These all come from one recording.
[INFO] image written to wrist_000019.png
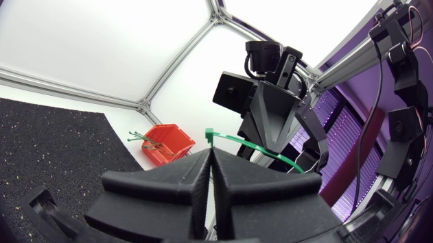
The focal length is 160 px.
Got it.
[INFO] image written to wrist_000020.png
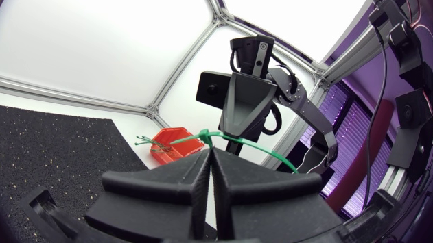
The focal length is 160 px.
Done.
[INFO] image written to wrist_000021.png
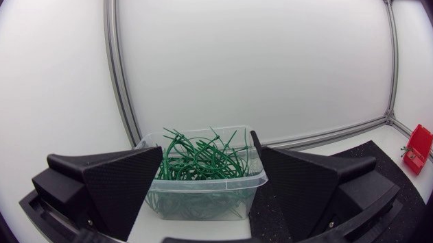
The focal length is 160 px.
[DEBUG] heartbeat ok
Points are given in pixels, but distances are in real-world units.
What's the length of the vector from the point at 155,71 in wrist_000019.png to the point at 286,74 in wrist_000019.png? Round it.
81 centimeters

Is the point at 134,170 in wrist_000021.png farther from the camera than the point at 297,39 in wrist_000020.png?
No

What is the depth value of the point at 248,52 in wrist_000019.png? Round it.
24 centimeters

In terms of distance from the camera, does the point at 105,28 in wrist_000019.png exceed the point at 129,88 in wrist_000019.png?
No

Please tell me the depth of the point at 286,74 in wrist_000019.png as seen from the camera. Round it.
16 centimeters

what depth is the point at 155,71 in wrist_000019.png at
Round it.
81 centimeters

